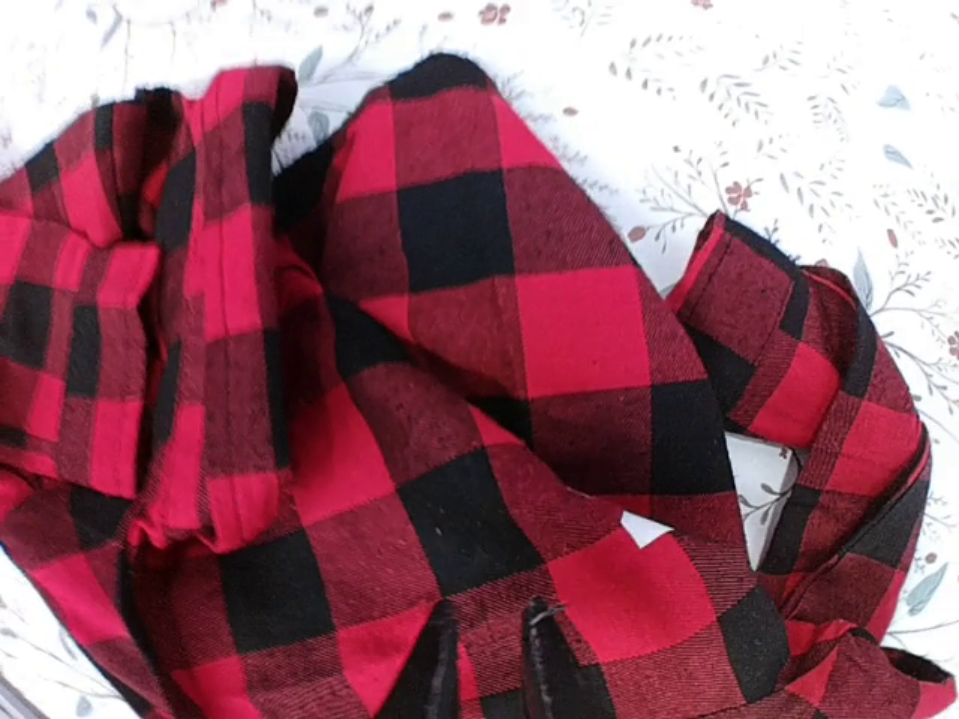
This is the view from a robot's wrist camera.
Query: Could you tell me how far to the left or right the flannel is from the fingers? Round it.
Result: left by 4 centimetres
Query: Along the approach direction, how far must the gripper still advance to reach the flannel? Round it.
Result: 7 centimetres
